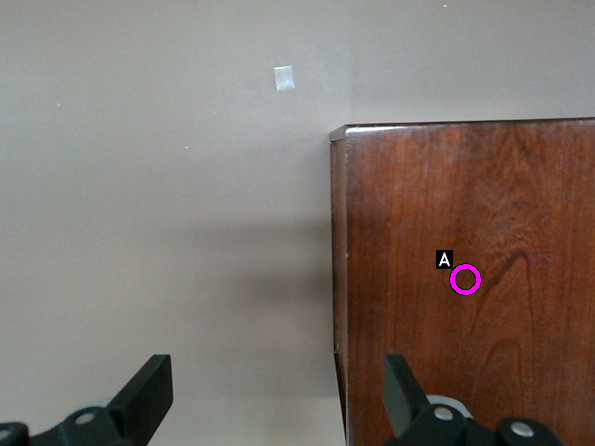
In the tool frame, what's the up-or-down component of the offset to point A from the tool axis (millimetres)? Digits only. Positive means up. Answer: 1
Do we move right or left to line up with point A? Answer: right
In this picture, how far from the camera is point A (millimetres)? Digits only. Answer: 325
